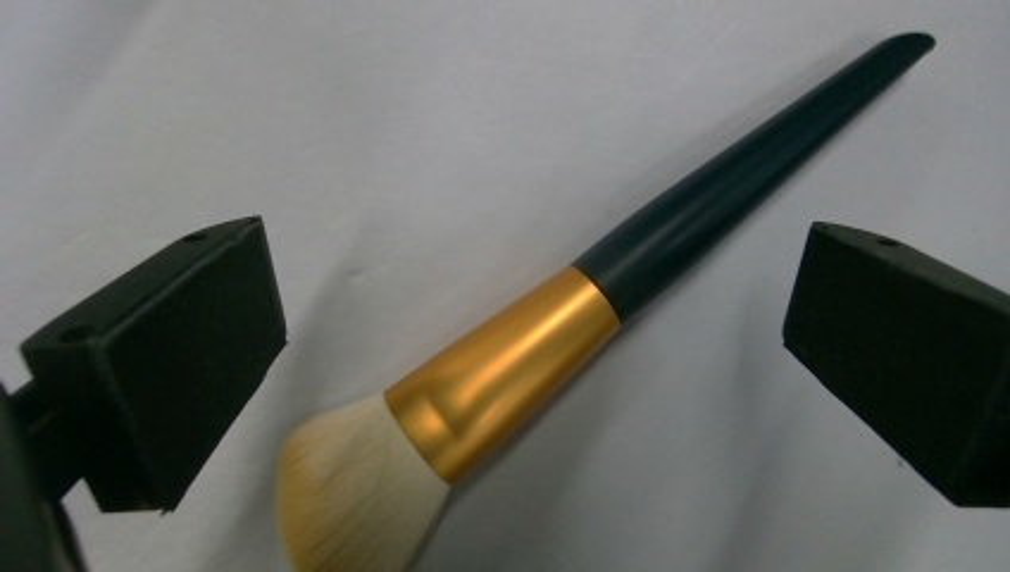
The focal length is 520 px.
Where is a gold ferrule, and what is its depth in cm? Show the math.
Pixel: (472, 394)
Edges: (412, 443), (602, 295)
Apparent size = √((602 - 412)² + (443 - 295)²) = 241 px
Actual size ≈ 4.6 cm
Distance = focal length · actual size / apparent size = 520 · 4.6 / 241 = 9.9 cm
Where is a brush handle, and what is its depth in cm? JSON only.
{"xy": [644, 256], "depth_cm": 10.6}
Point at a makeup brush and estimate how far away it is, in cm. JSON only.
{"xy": [377, 458], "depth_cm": 9.5}
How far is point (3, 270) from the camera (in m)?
0.110
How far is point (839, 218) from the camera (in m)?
0.123
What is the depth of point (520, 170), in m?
0.119
